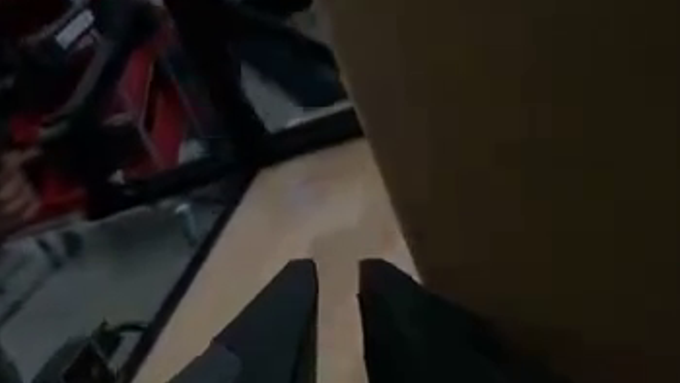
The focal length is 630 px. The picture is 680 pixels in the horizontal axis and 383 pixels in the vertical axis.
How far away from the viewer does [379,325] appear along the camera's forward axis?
0.303 feet

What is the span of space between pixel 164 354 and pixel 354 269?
0.168m

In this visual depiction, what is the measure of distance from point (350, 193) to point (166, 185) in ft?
1.149

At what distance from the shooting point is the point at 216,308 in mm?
534

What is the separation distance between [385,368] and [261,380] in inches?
1.22

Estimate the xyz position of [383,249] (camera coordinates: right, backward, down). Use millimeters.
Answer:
(34, -521, 47)

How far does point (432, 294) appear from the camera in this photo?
91 mm

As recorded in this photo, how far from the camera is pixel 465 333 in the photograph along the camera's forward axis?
7.9 cm

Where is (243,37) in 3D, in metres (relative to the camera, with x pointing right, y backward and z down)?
(-0.126, -0.809, -0.199)

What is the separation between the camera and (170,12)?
76.0cm

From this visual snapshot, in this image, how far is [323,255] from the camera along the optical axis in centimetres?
55.3

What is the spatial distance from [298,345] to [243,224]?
0.623 m

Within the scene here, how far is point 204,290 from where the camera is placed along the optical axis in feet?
1.878

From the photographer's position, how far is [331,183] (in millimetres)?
697

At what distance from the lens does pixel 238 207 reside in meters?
0.740

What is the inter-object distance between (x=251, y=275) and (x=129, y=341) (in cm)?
12.1

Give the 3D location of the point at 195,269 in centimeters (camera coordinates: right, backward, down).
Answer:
(-14.7, -62.7, 7.8)
